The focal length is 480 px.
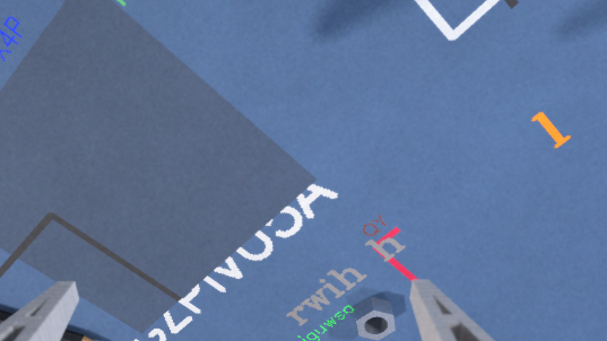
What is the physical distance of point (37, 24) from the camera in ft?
0.595

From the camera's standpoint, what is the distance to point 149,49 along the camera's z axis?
0.188 metres

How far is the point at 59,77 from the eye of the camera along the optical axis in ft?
0.628

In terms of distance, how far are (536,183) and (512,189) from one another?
0.035 ft

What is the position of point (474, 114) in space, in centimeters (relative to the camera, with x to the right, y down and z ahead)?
(7.3, -2.4, 20.8)

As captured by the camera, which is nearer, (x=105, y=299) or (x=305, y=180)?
(x=305, y=180)

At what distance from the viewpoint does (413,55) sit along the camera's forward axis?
195 millimetres

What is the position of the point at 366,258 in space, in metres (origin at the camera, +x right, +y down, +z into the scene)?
(0.032, 0.044, 0.242)

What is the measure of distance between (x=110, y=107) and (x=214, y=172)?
0.052 meters

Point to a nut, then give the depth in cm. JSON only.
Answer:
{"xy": [376, 324], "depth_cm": 25.9}

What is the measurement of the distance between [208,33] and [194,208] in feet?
0.268

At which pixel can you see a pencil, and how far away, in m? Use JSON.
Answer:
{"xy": [1, 315], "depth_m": 0.243}

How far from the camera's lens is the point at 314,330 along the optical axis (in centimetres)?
26.4

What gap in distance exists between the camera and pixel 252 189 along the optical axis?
0.220m

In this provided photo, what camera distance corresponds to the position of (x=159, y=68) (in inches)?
7.55

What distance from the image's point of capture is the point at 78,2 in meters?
0.179

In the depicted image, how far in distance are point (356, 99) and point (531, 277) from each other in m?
0.138
